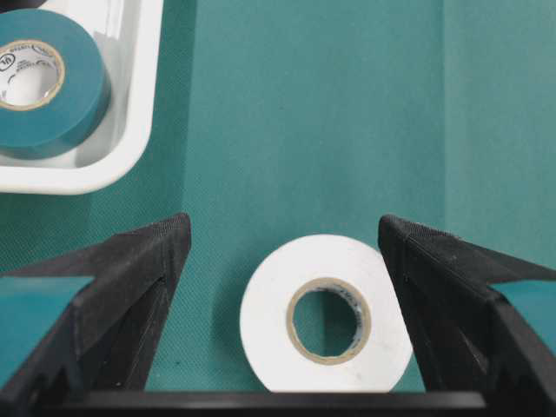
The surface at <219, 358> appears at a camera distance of 0.248 metres.
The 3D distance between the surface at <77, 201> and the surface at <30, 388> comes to 0.187 metres.
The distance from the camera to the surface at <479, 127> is 0.289 metres.
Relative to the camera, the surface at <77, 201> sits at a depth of 0.264 metres.
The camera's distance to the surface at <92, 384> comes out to 0.121 metres.
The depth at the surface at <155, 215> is 0.265 metres.
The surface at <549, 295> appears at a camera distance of 0.090 metres.
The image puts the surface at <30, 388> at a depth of 0.088 metres.
